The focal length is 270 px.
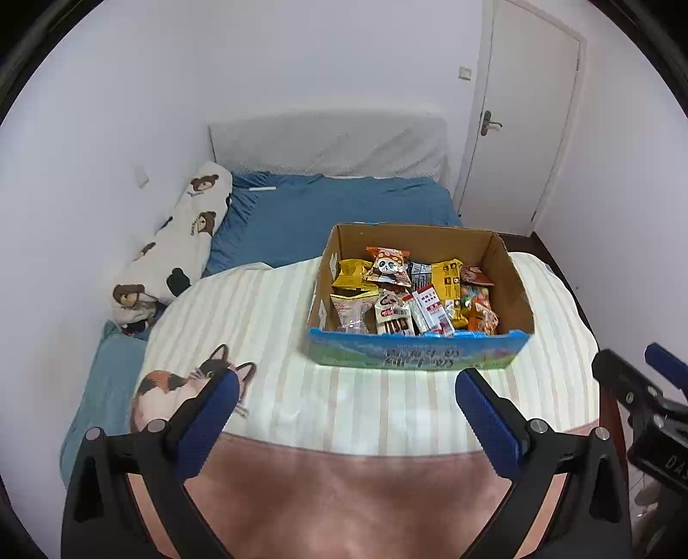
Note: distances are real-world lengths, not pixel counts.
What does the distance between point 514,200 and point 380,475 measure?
7.368 ft

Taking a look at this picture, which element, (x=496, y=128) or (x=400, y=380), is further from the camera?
(x=496, y=128)

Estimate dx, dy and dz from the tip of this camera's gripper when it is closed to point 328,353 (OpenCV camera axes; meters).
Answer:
(-0.023, 0.061, 0.258)

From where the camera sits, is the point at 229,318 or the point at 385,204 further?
the point at 385,204

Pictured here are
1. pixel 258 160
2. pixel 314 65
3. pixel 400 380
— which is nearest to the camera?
pixel 400 380

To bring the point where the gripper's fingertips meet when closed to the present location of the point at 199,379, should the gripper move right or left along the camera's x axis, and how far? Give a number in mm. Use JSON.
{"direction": "left", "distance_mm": 248}

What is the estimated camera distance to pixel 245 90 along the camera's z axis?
1.239m

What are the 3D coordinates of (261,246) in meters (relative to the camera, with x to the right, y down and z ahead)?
(-0.403, -0.212, 1.235)

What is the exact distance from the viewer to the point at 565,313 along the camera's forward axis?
0.425 m

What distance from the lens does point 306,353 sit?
1.408 ft

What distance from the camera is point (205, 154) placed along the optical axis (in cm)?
138.6

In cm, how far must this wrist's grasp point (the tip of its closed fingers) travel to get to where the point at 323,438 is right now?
28.4

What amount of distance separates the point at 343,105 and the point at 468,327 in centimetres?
160.0

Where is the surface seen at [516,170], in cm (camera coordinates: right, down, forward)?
(135.0, -92.8, 158.8)

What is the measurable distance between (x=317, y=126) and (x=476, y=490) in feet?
6.026

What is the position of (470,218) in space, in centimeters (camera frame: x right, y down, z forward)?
(106.4, -59.8, 199.1)

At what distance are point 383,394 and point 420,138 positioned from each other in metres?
1.716

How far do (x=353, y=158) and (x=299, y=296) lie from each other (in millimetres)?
1456

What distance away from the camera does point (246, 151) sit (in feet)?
4.963

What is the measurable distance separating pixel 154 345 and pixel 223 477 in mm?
313

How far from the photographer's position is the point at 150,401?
1.163 feet

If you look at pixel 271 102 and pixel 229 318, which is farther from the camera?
pixel 271 102

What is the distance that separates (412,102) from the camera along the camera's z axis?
1.378 m

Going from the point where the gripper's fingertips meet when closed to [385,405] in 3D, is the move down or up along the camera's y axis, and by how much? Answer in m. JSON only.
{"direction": "down", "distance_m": 0.144}

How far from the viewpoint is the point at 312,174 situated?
1694 millimetres

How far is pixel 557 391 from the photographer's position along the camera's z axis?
1.117 feet

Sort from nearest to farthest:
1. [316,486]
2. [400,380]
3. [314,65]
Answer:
1. [316,486]
2. [400,380]
3. [314,65]
